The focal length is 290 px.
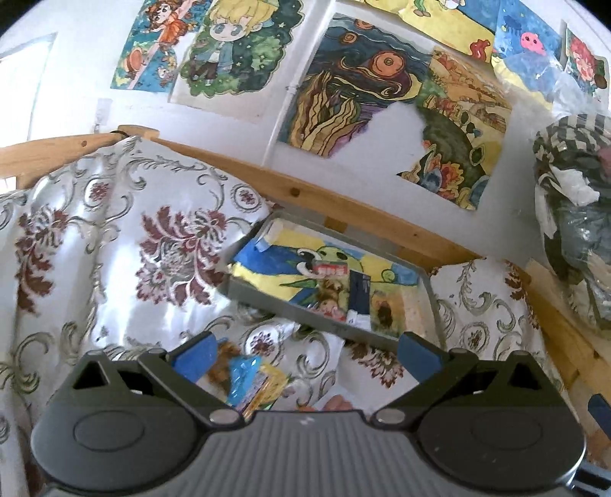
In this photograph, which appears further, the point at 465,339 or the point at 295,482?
the point at 465,339

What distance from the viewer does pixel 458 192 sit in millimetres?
639

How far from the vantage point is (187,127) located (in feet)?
2.013

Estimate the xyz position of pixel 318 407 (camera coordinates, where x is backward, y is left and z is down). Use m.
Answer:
(-0.341, -0.014, 0.187)

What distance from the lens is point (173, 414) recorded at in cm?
5.6

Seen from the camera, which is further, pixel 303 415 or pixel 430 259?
pixel 430 259

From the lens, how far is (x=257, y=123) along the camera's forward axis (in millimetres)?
607

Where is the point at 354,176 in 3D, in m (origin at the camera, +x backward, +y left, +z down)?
(-0.648, -0.111, -0.212)

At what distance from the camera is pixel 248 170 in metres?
0.587

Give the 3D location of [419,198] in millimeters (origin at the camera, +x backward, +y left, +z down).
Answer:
(-655, -277, -166)

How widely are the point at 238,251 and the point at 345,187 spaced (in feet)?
1.080

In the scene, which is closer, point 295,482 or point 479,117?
point 295,482

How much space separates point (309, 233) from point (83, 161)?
0.482 meters

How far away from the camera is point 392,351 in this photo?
0.411 metres

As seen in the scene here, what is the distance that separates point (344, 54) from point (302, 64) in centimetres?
10.4

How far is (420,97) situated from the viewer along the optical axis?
21.79 inches

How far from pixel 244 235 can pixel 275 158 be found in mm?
257

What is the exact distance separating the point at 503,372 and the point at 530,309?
0.568 metres

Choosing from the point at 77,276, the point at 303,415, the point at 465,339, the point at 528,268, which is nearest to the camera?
the point at 303,415

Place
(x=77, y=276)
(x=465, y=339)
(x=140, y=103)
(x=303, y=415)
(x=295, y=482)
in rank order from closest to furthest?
1. (x=295, y=482)
2. (x=303, y=415)
3. (x=77, y=276)
4. (x=465, y=339)
5. (x=140, y=103)

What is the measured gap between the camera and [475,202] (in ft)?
2.110

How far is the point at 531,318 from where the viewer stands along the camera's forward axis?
44.4cm

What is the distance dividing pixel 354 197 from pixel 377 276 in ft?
0.687
